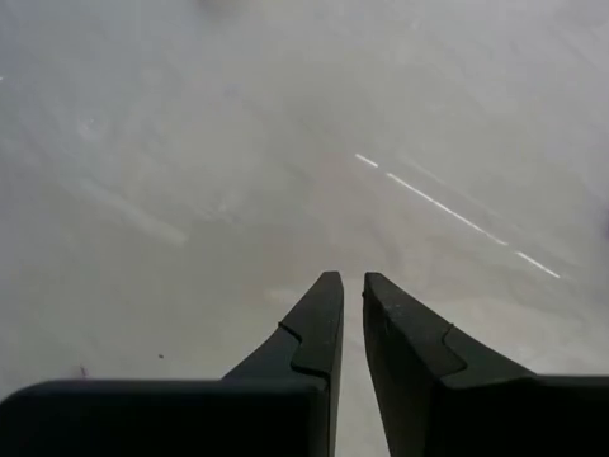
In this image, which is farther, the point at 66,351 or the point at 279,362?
the point at 66,351

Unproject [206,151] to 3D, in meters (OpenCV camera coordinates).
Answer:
(-0.049, -0.039, 0.212)

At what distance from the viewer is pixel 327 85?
0.213 meters

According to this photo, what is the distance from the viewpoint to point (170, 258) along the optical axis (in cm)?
21.4

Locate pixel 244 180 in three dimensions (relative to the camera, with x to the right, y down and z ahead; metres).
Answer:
(-0.031, -0.024, 0.214)

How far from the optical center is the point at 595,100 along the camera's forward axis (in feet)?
0.732

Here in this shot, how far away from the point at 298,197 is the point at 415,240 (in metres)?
0.067

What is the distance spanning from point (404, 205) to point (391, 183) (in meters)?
0.013

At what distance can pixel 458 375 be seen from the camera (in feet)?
0.195

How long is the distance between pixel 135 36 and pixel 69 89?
0.136 ft

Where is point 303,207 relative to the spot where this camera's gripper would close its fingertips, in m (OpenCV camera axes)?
(-0.015, -0.029, 0.108)

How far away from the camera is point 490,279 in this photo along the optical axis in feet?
0.740

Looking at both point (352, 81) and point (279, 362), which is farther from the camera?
point (352, 81)

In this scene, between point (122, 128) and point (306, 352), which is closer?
point (306, 352)

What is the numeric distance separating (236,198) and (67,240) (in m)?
0.086

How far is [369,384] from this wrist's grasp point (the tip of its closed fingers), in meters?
0.136

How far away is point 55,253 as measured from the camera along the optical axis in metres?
0.211

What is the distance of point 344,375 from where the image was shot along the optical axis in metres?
0.224

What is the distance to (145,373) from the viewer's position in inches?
8.56

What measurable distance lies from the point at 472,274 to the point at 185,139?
0.168 m

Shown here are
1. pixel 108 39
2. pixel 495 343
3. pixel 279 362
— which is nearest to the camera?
pixel 279 362

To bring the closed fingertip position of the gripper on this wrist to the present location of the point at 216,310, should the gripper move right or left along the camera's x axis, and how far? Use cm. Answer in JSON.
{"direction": "left", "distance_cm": 6.0}

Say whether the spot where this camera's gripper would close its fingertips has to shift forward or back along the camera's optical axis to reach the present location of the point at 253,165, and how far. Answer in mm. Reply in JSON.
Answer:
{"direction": "forward", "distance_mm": 105}

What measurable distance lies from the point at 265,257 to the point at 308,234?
0.025 meters

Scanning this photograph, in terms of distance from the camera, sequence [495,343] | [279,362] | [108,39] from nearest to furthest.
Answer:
[279,362]
[108,39]
[495,343]

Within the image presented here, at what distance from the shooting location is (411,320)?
7.8 centimetres

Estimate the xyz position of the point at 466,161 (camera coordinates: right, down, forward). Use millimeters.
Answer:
(87, -36, 221)
